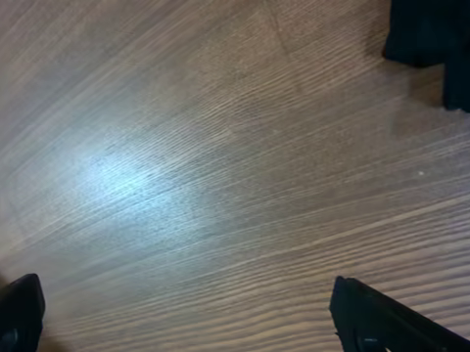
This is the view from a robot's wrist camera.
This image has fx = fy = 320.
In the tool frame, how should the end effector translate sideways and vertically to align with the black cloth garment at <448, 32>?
The in-plane displacement from the gripper axis to the black cloth garment at <448, 32> amounts to 160 millimeters right and 71 millimeters up.
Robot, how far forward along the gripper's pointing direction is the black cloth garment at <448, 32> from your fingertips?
The fingertips would come level with the black cloth garment at <448, 32> after a forward move of 148 millimeters.
